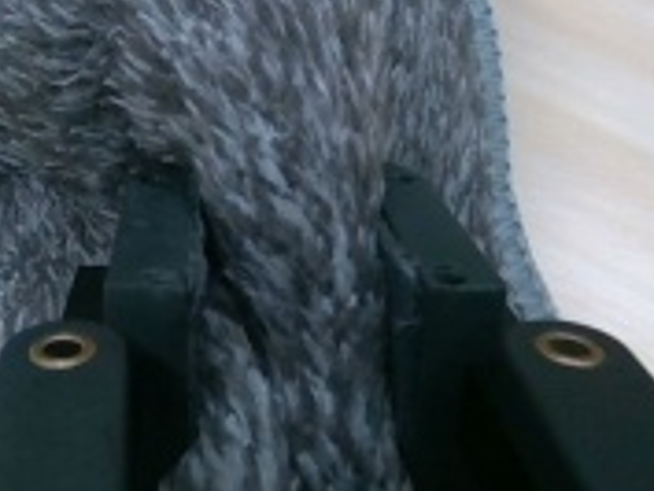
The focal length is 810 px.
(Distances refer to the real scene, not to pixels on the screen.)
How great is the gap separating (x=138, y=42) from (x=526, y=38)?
10.7 centimetres

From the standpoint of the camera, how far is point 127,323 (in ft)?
0.23

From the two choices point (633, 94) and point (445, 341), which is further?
point (633, 94)

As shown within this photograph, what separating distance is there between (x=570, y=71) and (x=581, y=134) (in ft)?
0.05

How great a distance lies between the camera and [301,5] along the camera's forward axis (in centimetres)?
9.3

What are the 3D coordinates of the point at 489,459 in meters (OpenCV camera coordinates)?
(0.014, 0.019, 0.076)

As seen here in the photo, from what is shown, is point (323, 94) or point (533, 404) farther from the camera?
point (323, 94)

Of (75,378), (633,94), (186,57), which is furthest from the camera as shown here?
(633,94)

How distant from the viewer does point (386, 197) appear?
0.291 ft

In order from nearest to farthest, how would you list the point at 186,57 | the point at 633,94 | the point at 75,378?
the point at 75,378
the point at 186,57
the point at 633,94

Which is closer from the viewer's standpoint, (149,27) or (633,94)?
(149,27)

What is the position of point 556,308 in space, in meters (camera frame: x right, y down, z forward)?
(0.038, 0.010, 0.144)

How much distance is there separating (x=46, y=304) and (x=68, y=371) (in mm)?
33

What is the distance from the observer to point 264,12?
0.300 feet

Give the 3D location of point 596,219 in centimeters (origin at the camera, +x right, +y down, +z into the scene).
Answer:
(4.8, -0.5, 15.5)

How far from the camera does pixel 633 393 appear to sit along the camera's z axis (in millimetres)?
68

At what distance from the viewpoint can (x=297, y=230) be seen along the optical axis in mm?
84

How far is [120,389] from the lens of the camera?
6.3 centimetres

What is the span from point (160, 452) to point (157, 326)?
13mm

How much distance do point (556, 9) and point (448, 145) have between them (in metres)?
0.08

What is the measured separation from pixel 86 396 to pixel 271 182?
0.03 m

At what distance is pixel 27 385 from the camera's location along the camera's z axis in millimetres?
62

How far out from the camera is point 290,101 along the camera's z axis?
88 millimetres
